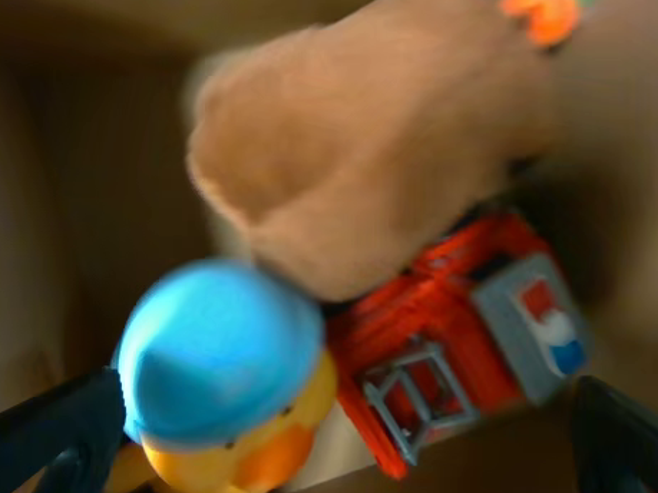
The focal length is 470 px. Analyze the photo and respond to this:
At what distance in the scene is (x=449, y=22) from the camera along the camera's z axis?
115mm

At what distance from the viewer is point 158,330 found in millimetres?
117

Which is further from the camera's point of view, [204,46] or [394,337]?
[204,46]

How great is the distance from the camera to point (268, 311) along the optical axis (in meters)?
0.12

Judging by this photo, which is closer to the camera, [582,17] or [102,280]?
[582,17]

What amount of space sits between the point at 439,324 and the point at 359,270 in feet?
0.10

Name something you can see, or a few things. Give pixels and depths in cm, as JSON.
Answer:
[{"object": "tan plush", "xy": [372, 155], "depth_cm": 11.0}, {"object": "red toy truck", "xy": [459, 348], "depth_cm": 12.9}, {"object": "blue cap", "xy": [221, 371], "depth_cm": 11.6}]

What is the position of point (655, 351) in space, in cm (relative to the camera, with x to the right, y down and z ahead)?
(10.3, 3.3, 14.4)

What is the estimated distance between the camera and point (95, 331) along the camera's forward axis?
181 millimetres

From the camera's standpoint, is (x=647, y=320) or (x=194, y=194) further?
(x=194, y=194)

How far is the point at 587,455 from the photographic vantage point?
8.7cm

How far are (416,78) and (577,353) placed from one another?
0.09 m

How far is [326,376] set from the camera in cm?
13.4

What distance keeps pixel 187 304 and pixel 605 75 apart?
5.29 inches

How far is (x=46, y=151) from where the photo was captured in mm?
174

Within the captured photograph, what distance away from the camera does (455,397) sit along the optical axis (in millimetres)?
132

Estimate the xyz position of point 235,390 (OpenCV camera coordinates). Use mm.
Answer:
(-23, 36, 116)

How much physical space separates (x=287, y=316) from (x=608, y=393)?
0.07 m
